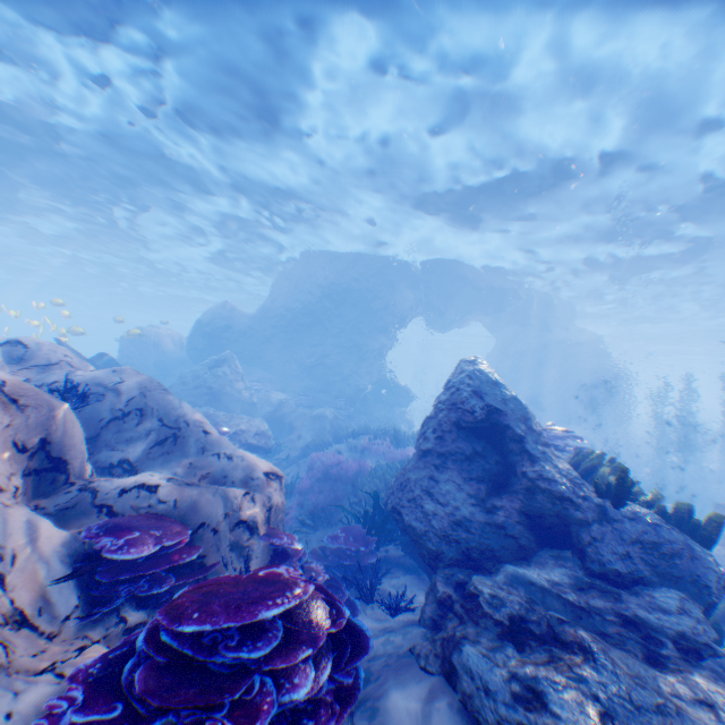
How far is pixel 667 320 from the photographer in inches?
1209

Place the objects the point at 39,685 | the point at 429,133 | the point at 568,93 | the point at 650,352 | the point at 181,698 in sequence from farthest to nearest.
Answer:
1. the point at 650,352
2. the point at 429,133
3. the point at 568,93
4. the point at 39,685
5. the point at 181,698

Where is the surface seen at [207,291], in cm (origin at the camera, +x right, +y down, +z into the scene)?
(-1650, -756, 3869)

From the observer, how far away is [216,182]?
1684 cm

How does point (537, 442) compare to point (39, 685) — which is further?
point (537, 442)

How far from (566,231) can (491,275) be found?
6.64 meters

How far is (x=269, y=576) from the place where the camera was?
2.90 meters

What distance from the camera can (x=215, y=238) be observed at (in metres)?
23.6

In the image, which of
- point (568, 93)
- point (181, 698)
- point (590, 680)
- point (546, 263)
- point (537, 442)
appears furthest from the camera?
point (546, 263)

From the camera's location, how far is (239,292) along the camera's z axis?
37.7 m

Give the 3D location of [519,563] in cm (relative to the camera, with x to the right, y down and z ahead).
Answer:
(224, 288, 518)

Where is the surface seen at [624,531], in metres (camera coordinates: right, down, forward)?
(3.43, 2.21, 4.74)

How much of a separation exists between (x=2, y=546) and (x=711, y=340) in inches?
1976

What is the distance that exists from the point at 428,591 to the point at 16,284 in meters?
62.7

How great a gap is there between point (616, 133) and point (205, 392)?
17.9 meters

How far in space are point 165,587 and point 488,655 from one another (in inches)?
127

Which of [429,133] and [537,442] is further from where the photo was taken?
[429,133]

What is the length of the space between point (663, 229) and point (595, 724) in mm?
20454

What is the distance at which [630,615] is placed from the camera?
404 cm

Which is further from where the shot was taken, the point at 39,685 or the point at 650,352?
the point at 650,352

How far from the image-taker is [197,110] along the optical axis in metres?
12.4

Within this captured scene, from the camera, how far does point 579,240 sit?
1858 cm

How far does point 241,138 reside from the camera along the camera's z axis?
1357 centimetres
